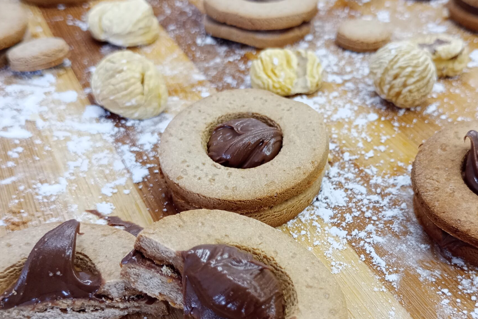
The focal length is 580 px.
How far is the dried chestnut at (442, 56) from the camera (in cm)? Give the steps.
Edge pixels: (413, 41), (463, 41)
Real size ≈ 2.0 cm
Apparent size = 463 - 413 = 50 px
Depth = focal length · real size / apparent size = 580 · 2.0 / 50 = 23.2 cm
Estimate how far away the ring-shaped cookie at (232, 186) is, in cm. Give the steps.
Edge pixels: (158, 154), (328, 154)
Real size ≈ 5.7 cm
Apparent size = 328 - 158 = 170 px
Depth = focal length · real size / apparent size = 580 · 5.7 / 170 = 19.4 cm
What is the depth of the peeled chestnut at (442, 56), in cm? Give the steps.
Edge pixels: (412, 40), (463, 40)
Real size ≈ 2.0 cm
Apparent size = 463 - 412 = 51 px
Depth = focal length · real size / apparent size = 580 · 2.0 / 51 = 22.7 cm
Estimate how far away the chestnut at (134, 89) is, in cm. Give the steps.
Edge pixels: (90, 85), (166, 86)
Real size ≈ 2.7 cm
Apparent size = √((166 - 90)² + (86 - 85)²) = 76 px
Depth = focal length · real size / apparent size = 580 · 2.7 / 76 = 20.6 cm
